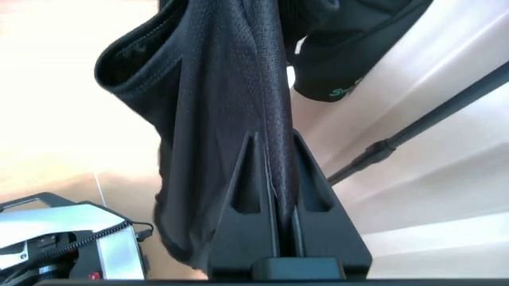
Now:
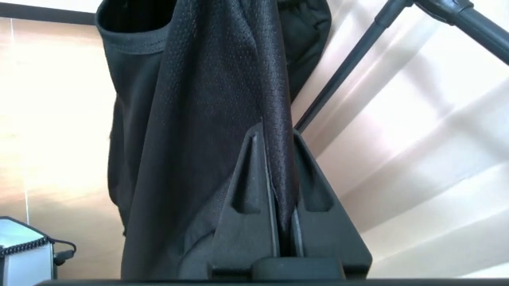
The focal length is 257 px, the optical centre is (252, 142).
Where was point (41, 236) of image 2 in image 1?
[122, 219]
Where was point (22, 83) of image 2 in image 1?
[64, 55]
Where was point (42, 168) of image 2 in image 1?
[102, 144]
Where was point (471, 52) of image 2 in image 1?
out of view
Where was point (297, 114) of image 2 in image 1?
[380, 77]
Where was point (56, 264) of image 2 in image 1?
[138, 242]
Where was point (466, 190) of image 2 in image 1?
out of view
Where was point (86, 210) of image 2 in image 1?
[150, 182]
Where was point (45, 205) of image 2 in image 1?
[113, 180]
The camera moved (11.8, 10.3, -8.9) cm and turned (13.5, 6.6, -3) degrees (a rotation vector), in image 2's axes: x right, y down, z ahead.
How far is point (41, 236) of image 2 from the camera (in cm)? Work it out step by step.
Match in image 1: (122, 219)
Lens distortion: small
With the camera's turn undone = (122, 219) rotated by (-13.5, -6.6, 3) degrees = (58, 291)
Parallax in y = 291 − 236 = 55 px
Pixels from centre = 291 − 142 = 149 px
Depth = (focal length × move down − pixels from centre × move ahead) ÷ parallax = (257 × 10.3 − 149 × (-8.9)) ÷ 55 = (2647.1 − (-1326.1)) ÷ 55 = 3973.2 ÷ 55 = 72.2 cm
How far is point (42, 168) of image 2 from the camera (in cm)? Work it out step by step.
Match in image 1: (102, 144)
Lens distortion: small
With the camera's turn undone = (102, 144) rotated by (-13.5, -6.6, 3) degrees = (53, 199)
Parallax in y = 199 − 168 = 31 px
Pixels from centre = 199 − 142 = 57 px
Depth = (focal length × move down − pixels from centre × move ahead) ÷ parallax = (257 × 10.3 − 57 × (-8.9)) ÷ 31 = (2647.1 − (-507.3)) ÷ 31 = 3154.4 ÷ 31 = 101.8 cm
